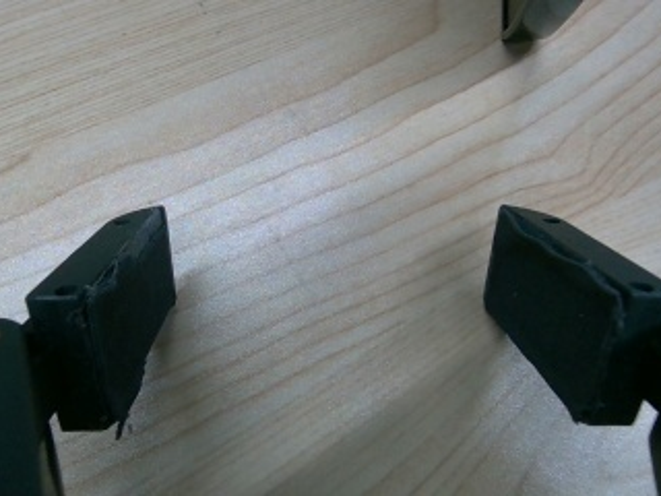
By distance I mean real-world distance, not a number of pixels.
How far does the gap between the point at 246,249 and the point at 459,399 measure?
0.189 ft

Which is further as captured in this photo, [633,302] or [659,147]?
[659,147]

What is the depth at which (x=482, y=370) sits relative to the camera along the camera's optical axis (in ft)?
0.323

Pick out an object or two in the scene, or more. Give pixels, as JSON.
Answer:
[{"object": "tray", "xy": [533, 15]}]

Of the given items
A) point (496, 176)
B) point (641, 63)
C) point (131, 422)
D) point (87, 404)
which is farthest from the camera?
point (641, 63)

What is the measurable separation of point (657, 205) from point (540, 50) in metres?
0.058

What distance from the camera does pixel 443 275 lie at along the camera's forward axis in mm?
107

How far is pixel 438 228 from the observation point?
113 mm

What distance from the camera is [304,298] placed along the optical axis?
4.03 inches

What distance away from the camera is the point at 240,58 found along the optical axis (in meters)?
0.133

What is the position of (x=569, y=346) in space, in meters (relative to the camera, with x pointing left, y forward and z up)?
(-0.038, 0.074, -0.016)

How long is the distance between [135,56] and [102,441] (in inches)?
4.20

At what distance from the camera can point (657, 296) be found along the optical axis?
65 mm

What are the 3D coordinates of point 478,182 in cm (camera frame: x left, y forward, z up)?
(-3.8, 11.9, 1.7)

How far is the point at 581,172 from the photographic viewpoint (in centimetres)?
12.3

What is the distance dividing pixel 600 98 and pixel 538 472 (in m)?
0.105

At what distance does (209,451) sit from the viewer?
87mm

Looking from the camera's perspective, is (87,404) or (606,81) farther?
(606,81)
